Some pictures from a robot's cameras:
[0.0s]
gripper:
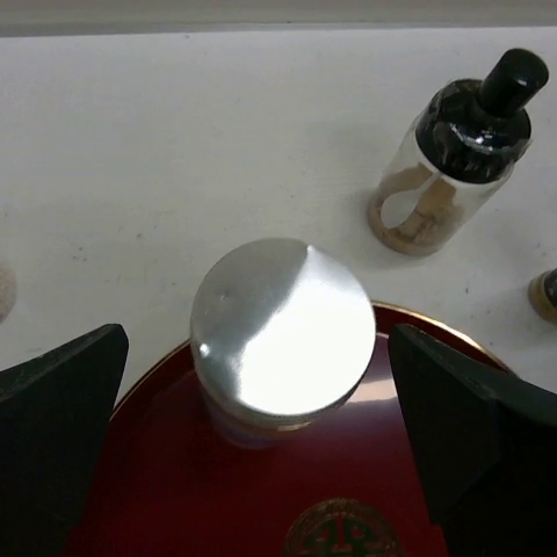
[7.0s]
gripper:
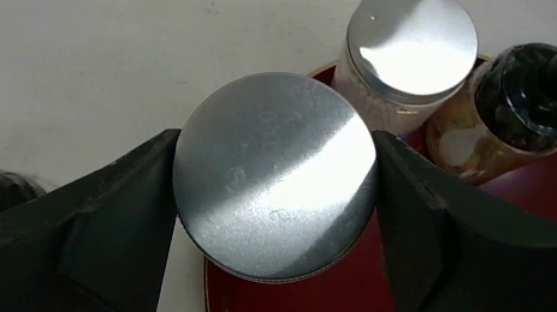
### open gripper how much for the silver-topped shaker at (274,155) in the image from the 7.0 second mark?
~2.2 in

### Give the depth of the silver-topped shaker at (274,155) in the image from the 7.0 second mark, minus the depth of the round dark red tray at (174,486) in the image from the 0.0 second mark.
-4.9 in

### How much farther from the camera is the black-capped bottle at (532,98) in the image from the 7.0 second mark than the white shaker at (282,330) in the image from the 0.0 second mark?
4.0 in

